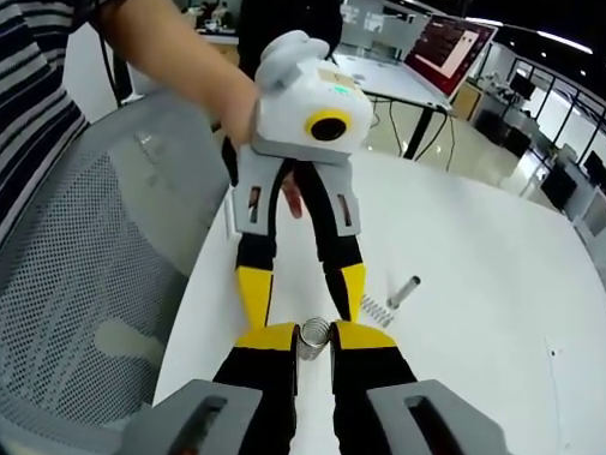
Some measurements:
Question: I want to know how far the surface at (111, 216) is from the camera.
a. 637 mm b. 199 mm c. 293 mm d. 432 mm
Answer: b

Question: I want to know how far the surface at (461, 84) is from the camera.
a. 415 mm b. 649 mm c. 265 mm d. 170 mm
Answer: a

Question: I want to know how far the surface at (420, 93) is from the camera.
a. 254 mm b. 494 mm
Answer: b

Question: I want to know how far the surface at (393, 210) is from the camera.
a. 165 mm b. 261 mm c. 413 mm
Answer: c

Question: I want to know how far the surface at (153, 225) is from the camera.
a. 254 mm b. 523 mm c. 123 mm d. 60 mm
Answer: a

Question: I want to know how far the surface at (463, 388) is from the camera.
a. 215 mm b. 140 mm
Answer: a

